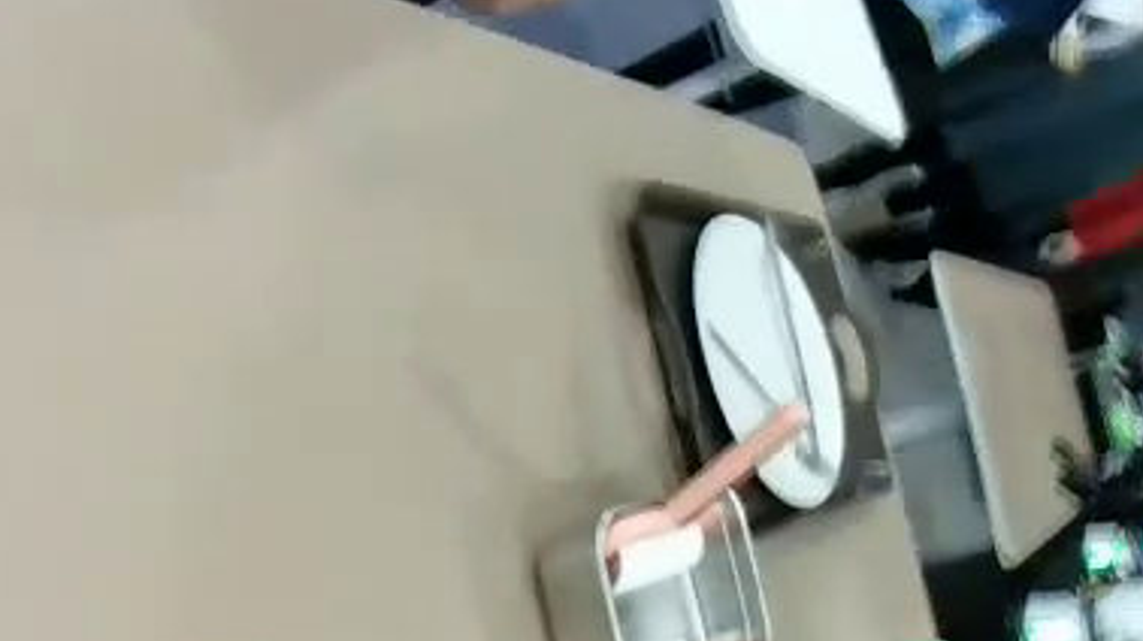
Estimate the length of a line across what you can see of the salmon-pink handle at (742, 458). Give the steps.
Actual size ≈ 10.5 cm
Opposite edges: (670, 516), (805, 409)
Size in the image = √((805 - 670)² + (516 - 409)²) = 172 px
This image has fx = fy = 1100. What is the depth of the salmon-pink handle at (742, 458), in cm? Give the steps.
Depth = focal length · actual size / size in the image = 1100 · 10.5 / 172 = 67.2 cm
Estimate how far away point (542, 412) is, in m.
0.691
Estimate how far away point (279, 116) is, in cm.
57.2
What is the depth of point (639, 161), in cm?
89.0
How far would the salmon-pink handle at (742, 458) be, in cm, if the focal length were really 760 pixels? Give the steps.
Depth = focal length · actual size / size in the image = 760 · 10.5 / 172 = 46.4 cm
